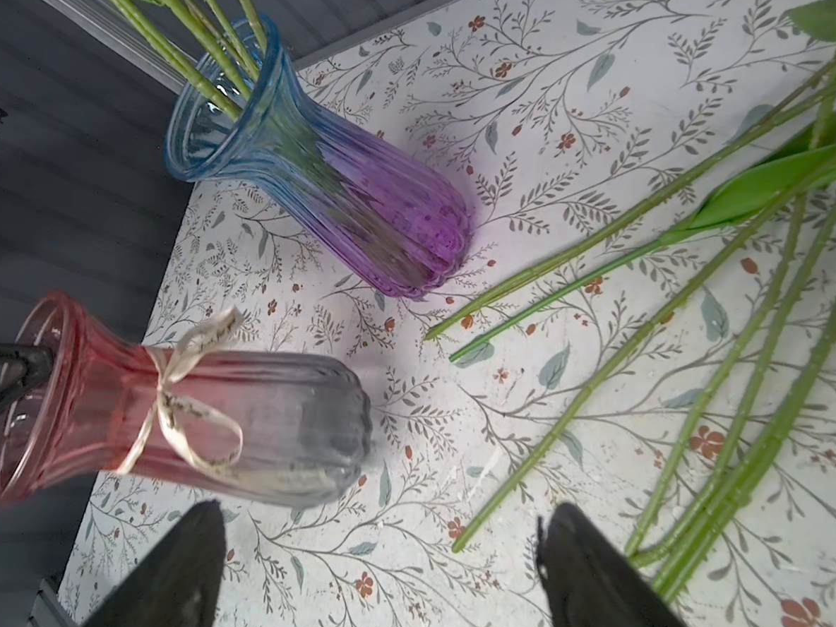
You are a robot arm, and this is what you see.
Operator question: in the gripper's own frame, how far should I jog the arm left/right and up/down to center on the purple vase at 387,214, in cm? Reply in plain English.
The sideways and vertical offset from the gripper's axis to the purple vase at 387,214 is 0.6 cm right and 3.7 cm down.
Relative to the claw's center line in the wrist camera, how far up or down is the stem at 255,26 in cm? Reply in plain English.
In gripper coordinates, the vertical delta from the gripper's pointing axis to the stem at 255,26 is 7.7 cm up.
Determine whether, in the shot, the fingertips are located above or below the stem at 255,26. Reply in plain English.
The fingertips appear below the stem at 255,26 in the shot.
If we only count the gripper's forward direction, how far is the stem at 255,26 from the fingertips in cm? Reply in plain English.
Along the gripper's pointing direction, the stem at 255,26 lies ahead of the fingertips by 22.1 cm.
